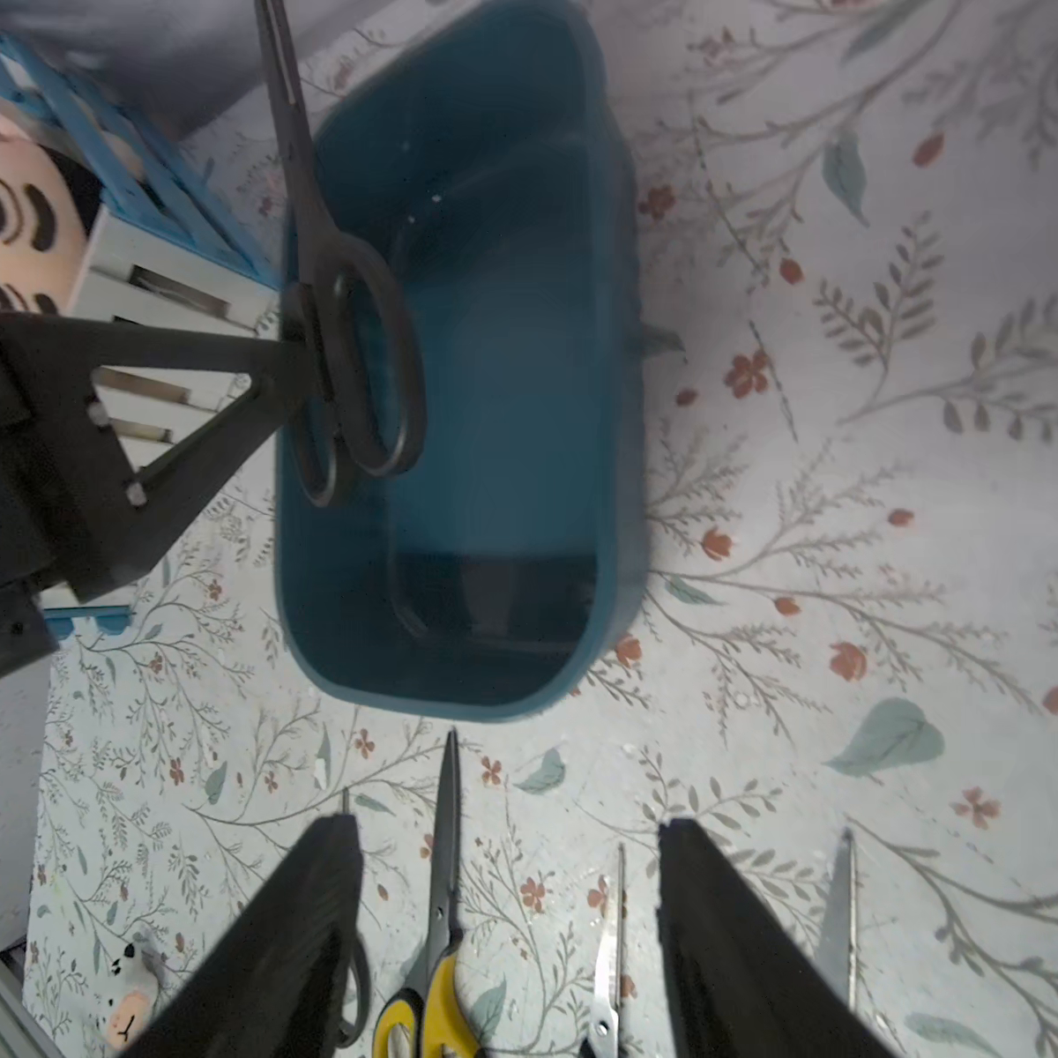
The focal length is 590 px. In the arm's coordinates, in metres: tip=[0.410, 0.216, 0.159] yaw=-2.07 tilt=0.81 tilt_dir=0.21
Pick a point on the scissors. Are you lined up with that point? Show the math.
Scissors: at (312, 299)
Spot straight below the gripper: (734, 709)
Error right in the picture ≈ -0.104 m
Error up in the picture ≈ 0.131 m
Picture right, in the arm's axes = (cos(yaw), sin(yaw)) = (cos(-2.07), sin(-2.07)) = (-0.479, -0.878)
Picture up, in the arm's axes = (-sin(yaw), cos(yaw)) = (0.878, -0.479)
Move = error right × picture right + error up × picture up = -0.104 × (-0.479, -0.878) + 0.131 × (0.878, -0.479) = (0.165, 0.029) m
New position = tip + move = (0.410, 0.216) + (0.165, 0.029) = (0.575, 0.245) m
Distance to move = √(0.165² + 0.029²) = 0.168 m
Lined up (within 0.02 m)? 0.168 ≥ 0.02, so no
